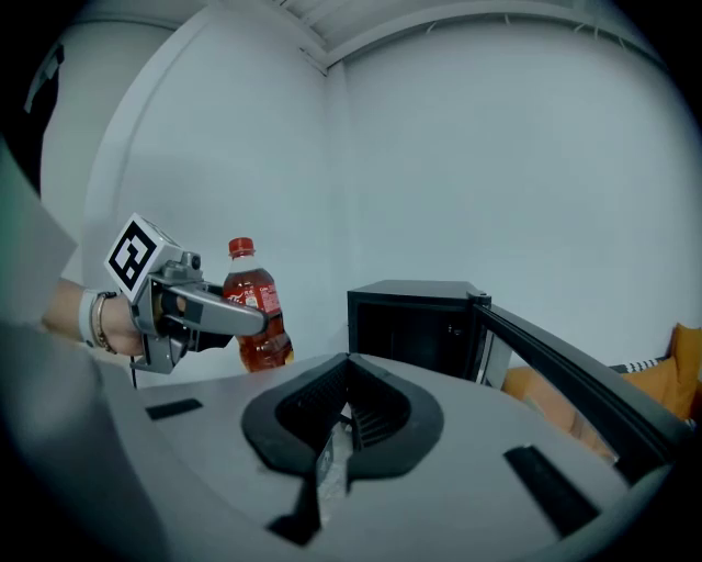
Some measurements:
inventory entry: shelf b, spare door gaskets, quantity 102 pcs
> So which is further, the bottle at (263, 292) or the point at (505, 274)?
The point at (505, 274) sits farther back.
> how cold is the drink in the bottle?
i can't tell its temperature from a photo.
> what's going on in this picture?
a hand-held gripper with a black and white marker is holding a red-capped bottle of dark drink, near a small black box-like unit with its door open in a white-walled room.
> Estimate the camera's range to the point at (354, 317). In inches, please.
Roughly 20 inches.
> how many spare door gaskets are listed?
102 pcs
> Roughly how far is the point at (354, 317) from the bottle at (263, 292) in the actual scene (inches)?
Somewhere around 15 inches.
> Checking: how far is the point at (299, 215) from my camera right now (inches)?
29 inches or so.
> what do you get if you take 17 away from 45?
it's 28
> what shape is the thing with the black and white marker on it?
it's shaped like a cube.
